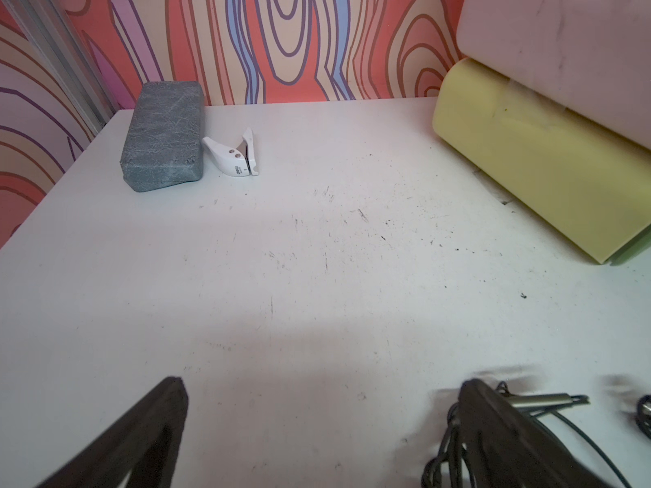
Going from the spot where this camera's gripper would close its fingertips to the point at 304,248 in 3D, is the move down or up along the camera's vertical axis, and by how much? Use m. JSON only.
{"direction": "up", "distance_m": 0.046}

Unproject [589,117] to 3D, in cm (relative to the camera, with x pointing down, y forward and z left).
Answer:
(-7.9, 17.7, -17.5)

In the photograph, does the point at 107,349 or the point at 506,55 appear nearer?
the point at 107,349

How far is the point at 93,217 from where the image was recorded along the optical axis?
25.0 cm

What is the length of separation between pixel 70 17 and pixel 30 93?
0.098 metres

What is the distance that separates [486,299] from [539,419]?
0.226 ft

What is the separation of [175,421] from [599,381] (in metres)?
0.223

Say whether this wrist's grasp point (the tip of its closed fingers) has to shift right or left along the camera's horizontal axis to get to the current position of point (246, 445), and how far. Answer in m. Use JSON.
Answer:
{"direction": "left", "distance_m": 0.043}

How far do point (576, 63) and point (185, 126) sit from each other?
0.329 m

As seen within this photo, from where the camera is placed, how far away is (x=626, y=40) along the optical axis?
0.147m

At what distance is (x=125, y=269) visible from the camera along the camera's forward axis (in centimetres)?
21.6

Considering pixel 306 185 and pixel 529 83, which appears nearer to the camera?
pixel 529 83

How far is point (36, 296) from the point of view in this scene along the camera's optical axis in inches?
7.99

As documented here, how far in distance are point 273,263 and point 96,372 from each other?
125 millimetres

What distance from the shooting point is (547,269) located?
207 millimetres

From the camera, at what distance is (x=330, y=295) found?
19.8 cm

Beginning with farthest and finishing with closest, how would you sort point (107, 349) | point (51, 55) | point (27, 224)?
point (51, 55), point (27, 224), point (107, 349)

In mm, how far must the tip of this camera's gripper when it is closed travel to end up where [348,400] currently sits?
72

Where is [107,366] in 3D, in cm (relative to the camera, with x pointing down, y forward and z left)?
(7.1, 17.2, 13.5)

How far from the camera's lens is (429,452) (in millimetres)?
142

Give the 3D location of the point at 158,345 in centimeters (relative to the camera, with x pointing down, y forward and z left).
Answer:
(6.1, 17.9, 10.8)

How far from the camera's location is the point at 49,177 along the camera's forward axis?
1.062 feet

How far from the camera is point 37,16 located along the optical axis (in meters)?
0.297

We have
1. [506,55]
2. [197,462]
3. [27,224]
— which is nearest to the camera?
[197,462]

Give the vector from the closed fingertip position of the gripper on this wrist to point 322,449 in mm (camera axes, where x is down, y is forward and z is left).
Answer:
(52, 48, 3)

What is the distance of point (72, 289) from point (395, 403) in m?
0.239

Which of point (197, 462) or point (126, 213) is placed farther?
point (126, 213)
